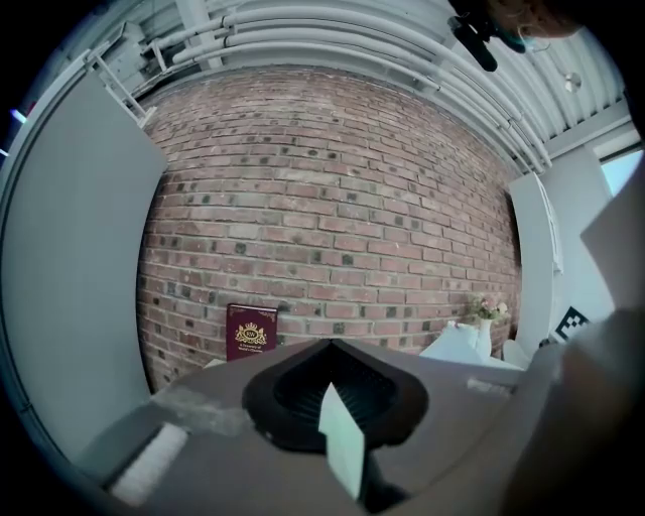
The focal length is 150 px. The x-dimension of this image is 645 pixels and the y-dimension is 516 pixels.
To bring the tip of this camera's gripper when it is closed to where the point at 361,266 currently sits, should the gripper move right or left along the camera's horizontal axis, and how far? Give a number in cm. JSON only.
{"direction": "right", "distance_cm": 11.2}

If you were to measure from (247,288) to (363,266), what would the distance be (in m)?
0.390

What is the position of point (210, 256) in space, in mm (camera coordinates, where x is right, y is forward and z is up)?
(-394, 444, 15)

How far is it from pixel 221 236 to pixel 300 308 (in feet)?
1.198

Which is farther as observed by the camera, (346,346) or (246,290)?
(246,290)

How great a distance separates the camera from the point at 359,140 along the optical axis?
1.815 feet

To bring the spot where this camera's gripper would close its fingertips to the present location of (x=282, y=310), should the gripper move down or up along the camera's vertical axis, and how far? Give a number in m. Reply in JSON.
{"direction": "down", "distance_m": 0.107}

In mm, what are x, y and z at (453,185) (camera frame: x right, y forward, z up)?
(660, 604, 390)

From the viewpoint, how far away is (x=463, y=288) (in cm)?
55.8

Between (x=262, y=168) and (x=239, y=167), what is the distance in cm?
9.6

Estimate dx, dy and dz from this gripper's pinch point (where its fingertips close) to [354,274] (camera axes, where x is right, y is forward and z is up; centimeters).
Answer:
(8.7, 39.0, 0.7)

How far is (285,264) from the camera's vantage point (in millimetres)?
476

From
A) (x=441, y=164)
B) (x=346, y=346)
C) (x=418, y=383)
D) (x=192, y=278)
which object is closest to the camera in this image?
(x=418, y=383)

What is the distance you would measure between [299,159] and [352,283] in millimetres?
500

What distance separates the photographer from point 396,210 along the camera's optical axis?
54.2 centimetres

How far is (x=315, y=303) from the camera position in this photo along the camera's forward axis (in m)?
0.477

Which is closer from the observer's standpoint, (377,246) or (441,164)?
(377,246)

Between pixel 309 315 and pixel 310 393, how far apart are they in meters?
0.409

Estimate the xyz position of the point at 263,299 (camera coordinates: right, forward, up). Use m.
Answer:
(-0.199, 0.457, -0.125)

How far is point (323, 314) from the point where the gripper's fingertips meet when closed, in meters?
0.387

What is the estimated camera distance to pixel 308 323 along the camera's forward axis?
468 mm

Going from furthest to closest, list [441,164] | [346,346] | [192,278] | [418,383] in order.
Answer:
1. [441,164]
2. [192,278]
3. [346,346]
4. [418,383]

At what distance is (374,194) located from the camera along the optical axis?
0.537 metres

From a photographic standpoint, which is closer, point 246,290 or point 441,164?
point 246,290

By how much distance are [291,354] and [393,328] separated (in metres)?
0.535

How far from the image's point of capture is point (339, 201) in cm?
51.7

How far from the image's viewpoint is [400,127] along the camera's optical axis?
59.9 cm
